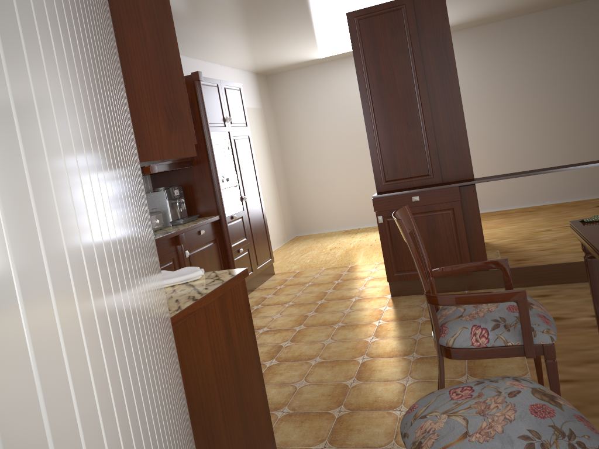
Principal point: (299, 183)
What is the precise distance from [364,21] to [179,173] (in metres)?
1.99

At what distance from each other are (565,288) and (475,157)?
145 inches

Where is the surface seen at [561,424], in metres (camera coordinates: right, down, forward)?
(0.52, 0.48, 1.03)

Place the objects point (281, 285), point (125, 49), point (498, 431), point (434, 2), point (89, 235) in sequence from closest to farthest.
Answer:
point (89, 235)
point (498, 431)
point (125, 49)
point (434, 2)
point (281, 285)

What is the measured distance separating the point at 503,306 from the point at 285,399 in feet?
4.49

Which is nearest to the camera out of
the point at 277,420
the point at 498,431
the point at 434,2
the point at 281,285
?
the point at 498,431

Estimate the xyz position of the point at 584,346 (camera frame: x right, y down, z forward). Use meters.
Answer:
(1.43, 0.83, 2.61)

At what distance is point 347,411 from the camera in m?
2.37

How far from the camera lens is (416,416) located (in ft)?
3.85

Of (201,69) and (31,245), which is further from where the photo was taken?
(201,69)

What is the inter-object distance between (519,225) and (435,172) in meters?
2.40

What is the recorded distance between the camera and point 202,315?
1609 millimetres

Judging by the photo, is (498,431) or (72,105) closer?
(72,105)

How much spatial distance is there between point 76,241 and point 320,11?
4652mm

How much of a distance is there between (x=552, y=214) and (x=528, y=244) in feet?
4.70

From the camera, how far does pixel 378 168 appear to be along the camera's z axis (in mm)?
3999

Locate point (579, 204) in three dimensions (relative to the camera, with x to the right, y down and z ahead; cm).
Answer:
(342, 27, 631)

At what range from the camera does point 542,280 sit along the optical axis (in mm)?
3617

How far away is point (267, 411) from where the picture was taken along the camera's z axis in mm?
1934

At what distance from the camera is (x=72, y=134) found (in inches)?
16.7

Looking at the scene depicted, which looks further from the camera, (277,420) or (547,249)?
(547,249)

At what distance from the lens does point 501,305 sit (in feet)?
5.51

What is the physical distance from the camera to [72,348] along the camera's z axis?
0.96 ft
